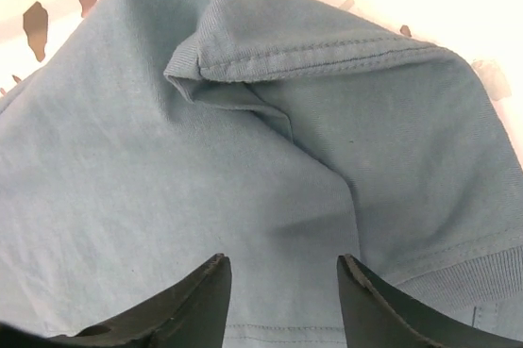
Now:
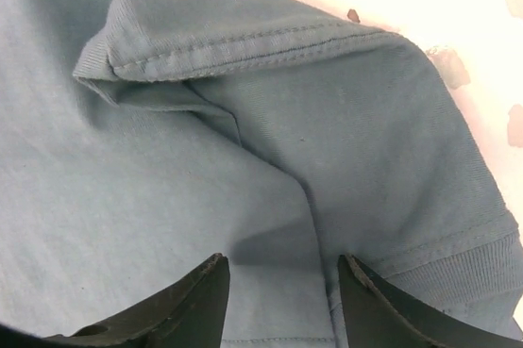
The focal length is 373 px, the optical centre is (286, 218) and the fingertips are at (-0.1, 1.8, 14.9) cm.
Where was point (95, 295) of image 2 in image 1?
[143, 278]
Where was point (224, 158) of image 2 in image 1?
[280, 155]
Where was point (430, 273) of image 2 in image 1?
[465, 272]
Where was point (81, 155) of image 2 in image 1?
[150, 146]
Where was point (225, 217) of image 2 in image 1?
[272, 210]
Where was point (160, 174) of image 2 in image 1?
[219, 167]
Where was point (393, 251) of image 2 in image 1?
[430, 249]
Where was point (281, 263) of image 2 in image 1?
[323, 255]
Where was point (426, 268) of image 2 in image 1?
[461, 266]
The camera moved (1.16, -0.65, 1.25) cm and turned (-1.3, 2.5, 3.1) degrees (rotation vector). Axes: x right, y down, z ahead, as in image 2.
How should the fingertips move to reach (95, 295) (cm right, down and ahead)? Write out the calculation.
Same point in image 1: (143, 278)
Lens distortion: small
Without the rotation = (143, 278) rotated by (1.3, -2.5, -3.1) degrees = (128, 279)
Disparity in x = 128 - 95 = 33 px
Pixels from centre = 128 - 286 = -158 px
Depth = (focal length * move right - pixels from centre * move ahead) / disparity = (373 * 1.16 - (-158) * 1.25) / 33 = (432.68 - (-197.5)) / 33 = 630.18 / 33 = 19.1 cm
Right of the camera = (x - centre x) * depth / focal length = (95 - 286) * 19.1 / 373 = -9.8 cm
Down from the camera = (y - centre y) * depth / focal length = (295 - 218) * 19.1 / 373 = 3.9 cm
Offset = (right, down, depth) - fingertips = (-9.8, 3.9, 19.1) - (-0.1, 1.8, 14.9) = (-9.7, 2.1, 4.2) cm
Would the fingertips close on that exact spot? no
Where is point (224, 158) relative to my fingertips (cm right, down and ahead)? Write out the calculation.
Same point in image 1: (280, 155)
Lens distortion: small
Without the rotation = (280, 155) rotated by (1.3, -2.5, -3.1) degrees = (260, 147)
Disparity in x = 260 - 224 = 36 px
Pixels from centre = 260 - 286 = -26 px
Depth = (focal length * move right - pixels from centre * move ahead) / disparity = (373 * 1.16 - (-26) * 1.25) / 36 = (432.68 - (-32.5)) / 36 = 465.18 / 36 = 12.9 cm
Right of the camera = (x - centre x) * depth / focal length = (224 - 286) * 12.9 / 373 = -2.1 cm
Down from the camera = (y - centre y) * depth / focal length = (158 - 218) * 12.9 / 373 = -2.1 cm
Offset = (right, down, depth) - fingertips = (-2.1, -2.1, 12.9) - (-0.1, 1.8, 14.9) = (-2.0, -3.9, -2.0) cm
Would the fingertips close on that exact spot? no
